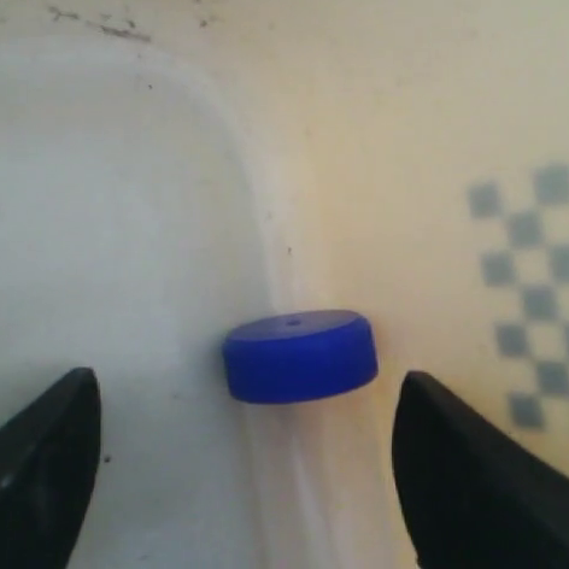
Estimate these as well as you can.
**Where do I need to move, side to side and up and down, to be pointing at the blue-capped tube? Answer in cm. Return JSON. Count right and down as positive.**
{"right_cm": 0.9, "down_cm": -1.3}

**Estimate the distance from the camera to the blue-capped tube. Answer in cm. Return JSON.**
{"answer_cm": 11.5}

